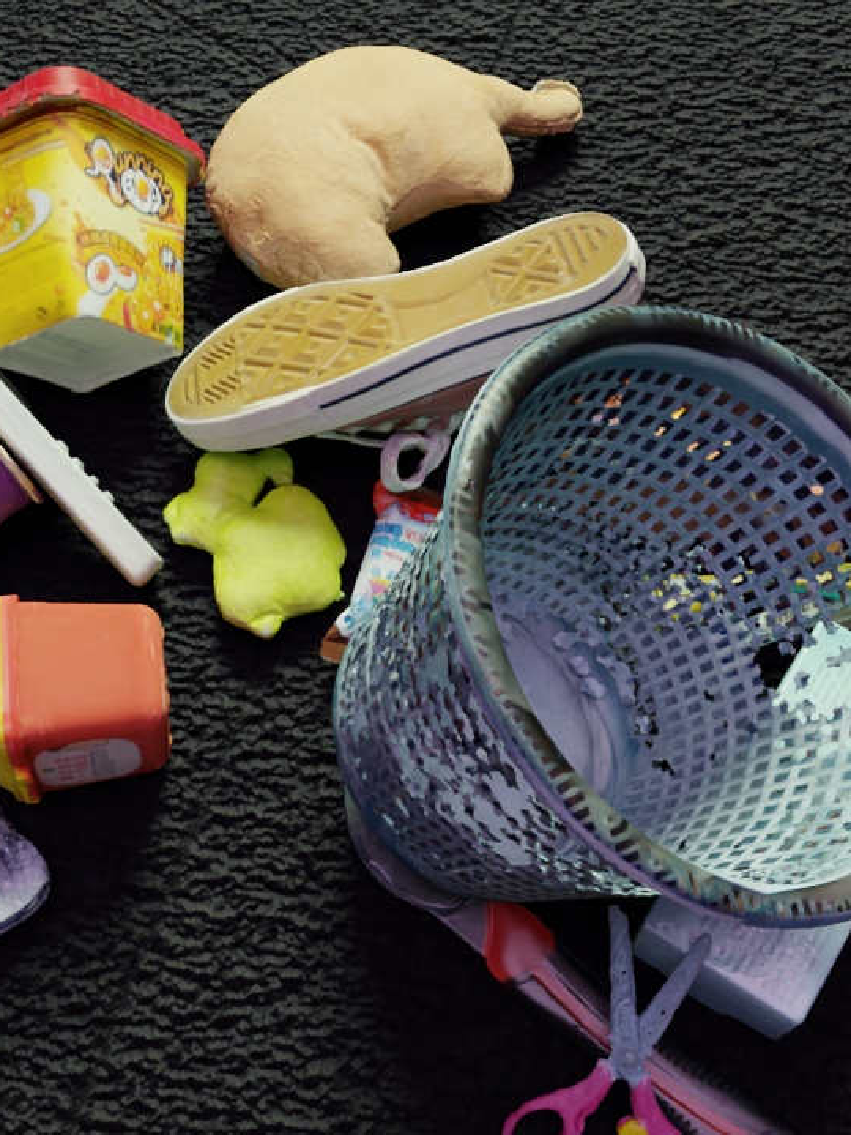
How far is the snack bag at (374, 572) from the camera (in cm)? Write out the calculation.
Edges: (396, 493), (338, 662)
Physical size: about 8.6 cm
Apparent size = sqrt((396 - 338)^2 + (662 - 493)^2) = 179 px
Focal length: about 1450 px
Distance from the camera = focal length * physical size / apparent size = 1450 * 8.6 / 179 = 69.7 cm
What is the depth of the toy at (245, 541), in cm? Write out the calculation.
Edges: (205, 453), (309, 614)
Physical size: about 9.4 cm
Apparent size = sqrt((309 - 205)^2 + (614 - 453)^2) = 192 px
Distance from the camera = focal length * physical size / apparent size = 1450 * 9.4 / 192 = 71.0 cm
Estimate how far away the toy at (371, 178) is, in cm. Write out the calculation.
Edges: (266, 283), (564, 81)
Physical size: about 19.6 cm
Apparent size = sqrt((564 - 266)^2 + (283 - 81)^2) = 360 px
Distance from the camera = focal length * physical size / apparent size = 1450 * 19.6 / 360 = 78.9 cm
